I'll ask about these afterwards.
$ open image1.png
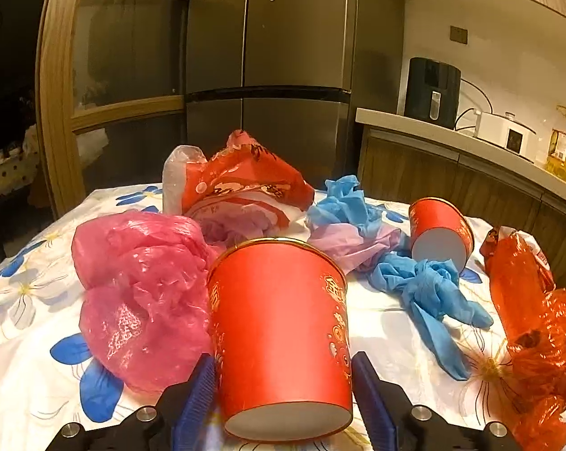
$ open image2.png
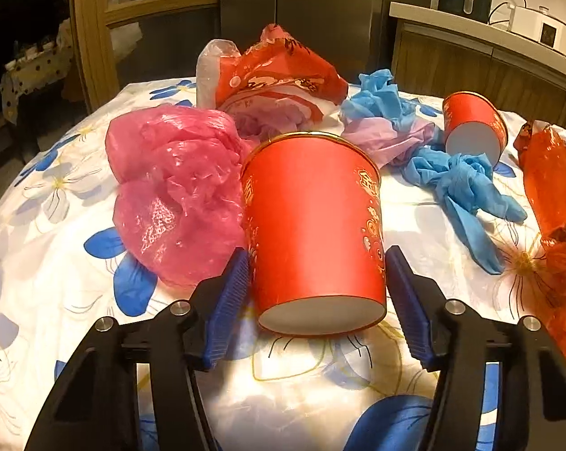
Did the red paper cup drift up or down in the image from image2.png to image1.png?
down

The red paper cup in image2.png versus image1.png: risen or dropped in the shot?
risen

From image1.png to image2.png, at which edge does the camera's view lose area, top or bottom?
top

